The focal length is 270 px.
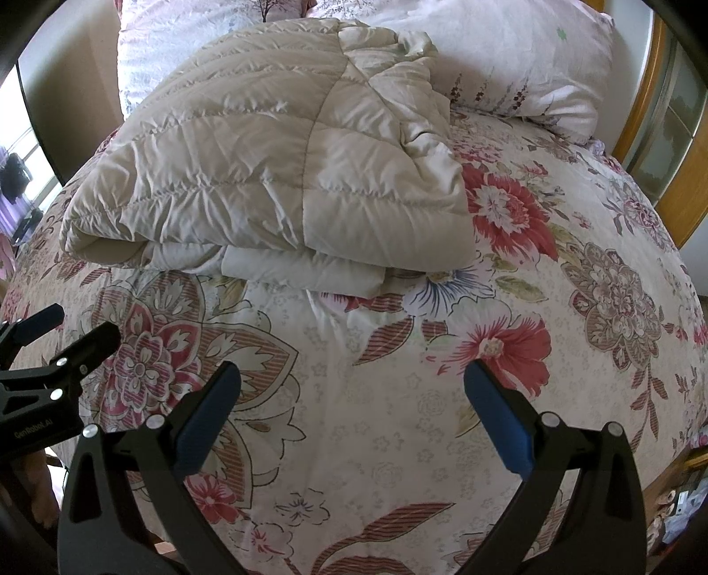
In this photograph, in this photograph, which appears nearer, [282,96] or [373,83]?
[282,96]

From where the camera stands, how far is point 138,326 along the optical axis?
13.7 centimetres

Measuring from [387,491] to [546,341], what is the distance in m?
0.127

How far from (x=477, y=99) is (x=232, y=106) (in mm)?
363

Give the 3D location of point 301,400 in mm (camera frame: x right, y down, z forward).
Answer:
(-25, 53, 121)

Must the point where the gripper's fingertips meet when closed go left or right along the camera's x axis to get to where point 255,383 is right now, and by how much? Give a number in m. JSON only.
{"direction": "left", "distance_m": 0.050}

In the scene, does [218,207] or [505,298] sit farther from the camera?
[505,298]

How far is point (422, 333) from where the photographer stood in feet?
0.463

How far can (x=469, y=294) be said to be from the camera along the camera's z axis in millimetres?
155

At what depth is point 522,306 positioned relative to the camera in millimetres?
150

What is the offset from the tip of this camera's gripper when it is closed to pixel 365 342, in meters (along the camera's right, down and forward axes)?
(0.006, -0.010, 0.009)

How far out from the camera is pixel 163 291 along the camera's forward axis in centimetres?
15.0

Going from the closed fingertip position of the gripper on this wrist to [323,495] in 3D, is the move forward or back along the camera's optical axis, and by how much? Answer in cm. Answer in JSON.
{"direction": "back", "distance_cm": 3.3}

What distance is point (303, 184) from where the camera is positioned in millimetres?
110

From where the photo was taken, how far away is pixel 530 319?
145 millimetres

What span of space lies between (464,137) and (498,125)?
10.5 cm

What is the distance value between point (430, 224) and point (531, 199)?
17.2cm

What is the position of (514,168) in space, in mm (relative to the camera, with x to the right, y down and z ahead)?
(178, -134, 238)

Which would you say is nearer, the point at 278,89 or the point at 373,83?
the point at 278,89

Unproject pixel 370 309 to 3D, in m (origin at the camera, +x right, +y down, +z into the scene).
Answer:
(0.010, 0.011, 0.149)

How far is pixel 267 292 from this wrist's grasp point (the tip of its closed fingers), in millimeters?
67

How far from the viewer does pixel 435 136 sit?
0.133 meters

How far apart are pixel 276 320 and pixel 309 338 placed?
0.069 feet

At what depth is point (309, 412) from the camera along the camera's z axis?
0.388 ft

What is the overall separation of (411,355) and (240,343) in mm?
91
